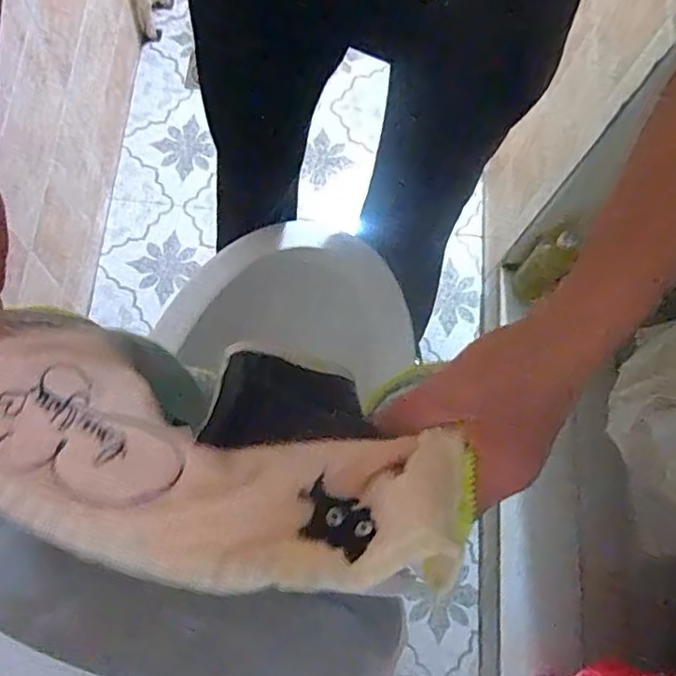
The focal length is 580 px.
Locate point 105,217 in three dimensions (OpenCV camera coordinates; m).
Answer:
(-0.489, -0.248, 1.191)

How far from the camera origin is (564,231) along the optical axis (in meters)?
0.981

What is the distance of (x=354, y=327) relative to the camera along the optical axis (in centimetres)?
74.9

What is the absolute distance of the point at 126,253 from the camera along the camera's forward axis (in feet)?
3.884

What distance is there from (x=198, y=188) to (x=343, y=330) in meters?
0.660

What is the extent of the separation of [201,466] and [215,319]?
20.55 inches

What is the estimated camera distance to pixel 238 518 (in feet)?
0.776

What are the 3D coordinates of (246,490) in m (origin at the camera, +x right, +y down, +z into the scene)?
(-0.041, 0.067, 0.242)

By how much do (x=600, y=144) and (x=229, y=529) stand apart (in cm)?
81.5

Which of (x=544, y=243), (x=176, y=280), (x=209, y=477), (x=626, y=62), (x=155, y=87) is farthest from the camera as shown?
(x=155, y=87)

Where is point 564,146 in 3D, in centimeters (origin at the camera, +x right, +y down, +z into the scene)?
(34.0, -28.8, 98.3)

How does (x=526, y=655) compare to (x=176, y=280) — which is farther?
(x=176, y=280)

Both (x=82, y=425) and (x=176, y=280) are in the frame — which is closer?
(x=82, y=425)

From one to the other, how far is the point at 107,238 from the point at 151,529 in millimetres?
1074

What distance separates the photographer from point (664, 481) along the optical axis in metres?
0.774

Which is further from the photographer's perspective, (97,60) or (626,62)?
(97,60)

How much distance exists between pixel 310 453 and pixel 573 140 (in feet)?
2.786

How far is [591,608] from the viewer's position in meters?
0.928

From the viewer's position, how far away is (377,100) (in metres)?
1.328

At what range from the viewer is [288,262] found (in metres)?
0.770

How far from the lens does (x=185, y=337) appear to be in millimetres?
738

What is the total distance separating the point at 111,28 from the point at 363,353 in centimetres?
86.5

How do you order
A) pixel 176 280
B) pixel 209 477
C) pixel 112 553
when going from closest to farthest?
pixel 112 553, pixel 209 477, pixel 176 280
